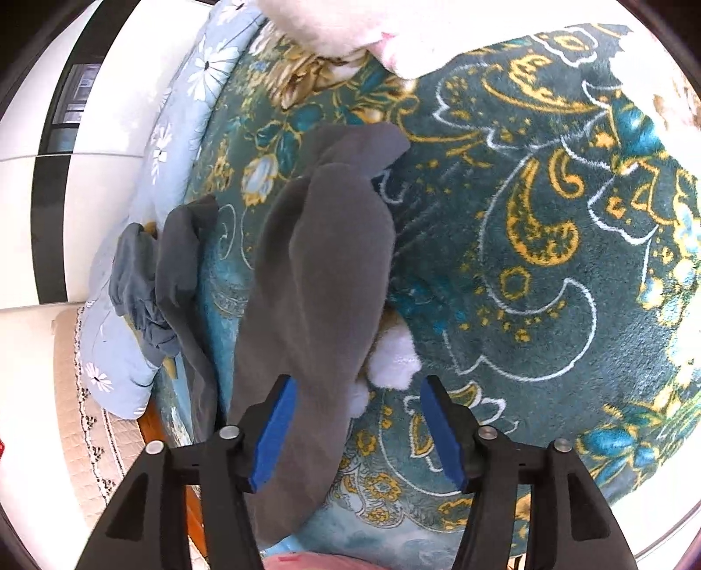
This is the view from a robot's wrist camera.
**Question:** Between the spot at pixel (379, 179) and the spot at pixel (541, 439), what's closest to the camera? Reply in plain English.
**Answer:** The nearer to the camera, of the spot at pixel (379, 179) and the spot at pixel (541, 439), is the spot at pixel (541, 439).

**Question:** Check which of the spot at pixel (456, 252) and the spot at pixel (513, 260) is farther from the camera. Reply in plain English.
**Answer:** Of the spot at pixel (456, 252) and the spot at pixel (513, 260), the more distant from the viewpoint is the spot at pixel (456, 252).

**Question:** I want to know how far the spot at pixel (426, 152) is from the camera. (in cm) Reply in plain English.
**Answer:** The spot at pixel (426, 152) lies at roughly 16.0 cm from the camera.

**Question:** Quick one: the spot at pixel (428, 259) or the spot at pixel (168, 320), which is farther out from the camera? Reply in plain English.
**Answer:** Given the spot at pixel (168, 320) and the spot at pixel (428, 259), the farther one from the lens is the spot at pixel (168, 320).

